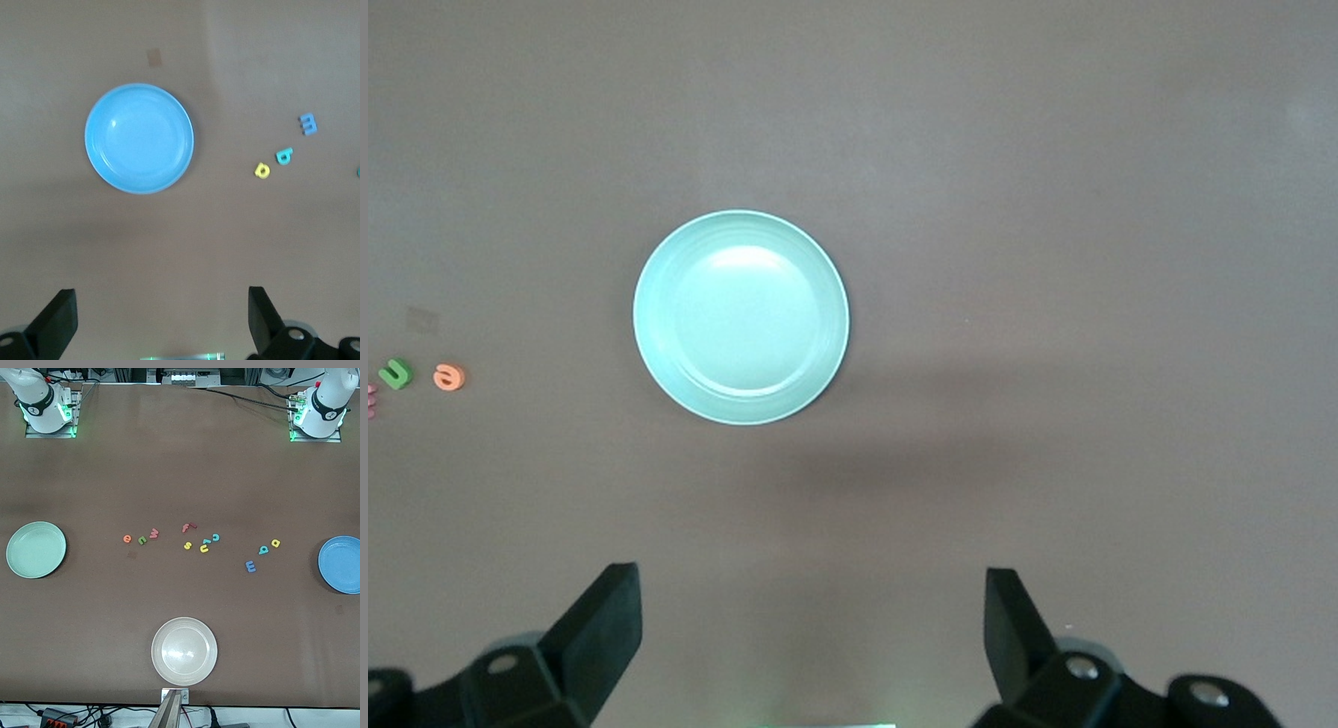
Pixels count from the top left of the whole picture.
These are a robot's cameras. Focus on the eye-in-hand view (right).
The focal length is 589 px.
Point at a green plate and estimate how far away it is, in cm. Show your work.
Location: (742, 317)
Opposite edges: (664, 240), (818, 395)
Apparent span = √((818 − 664)² + (395 − 240)²) = 218 px
Actual span ≈ 20.0 cm
Distance = focal length × actual span / apparent span = 589 × 20.0 / 218 = 54.0 cm
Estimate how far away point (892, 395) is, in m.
0.578
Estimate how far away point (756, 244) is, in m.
0.548
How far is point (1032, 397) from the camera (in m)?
0.578
